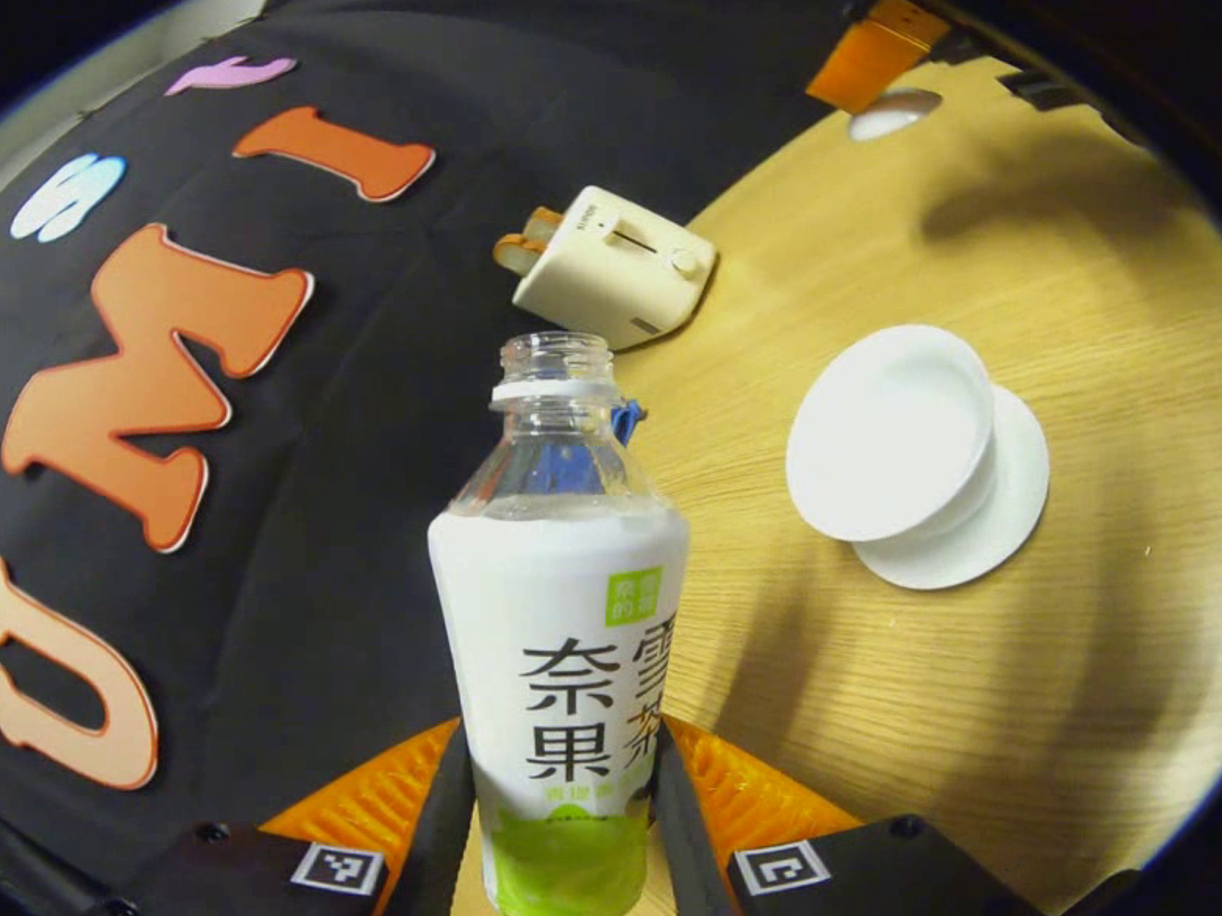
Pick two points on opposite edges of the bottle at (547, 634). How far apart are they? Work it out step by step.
Real size: about 4.8 cm
Edge pixels: (451, 650), (676, 613)
Apparent size = sqrt((676 - 451)^2 + (650 - 613)^2) = 228 px
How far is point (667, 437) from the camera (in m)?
0.357
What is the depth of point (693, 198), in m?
0.521
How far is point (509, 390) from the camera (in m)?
0.100
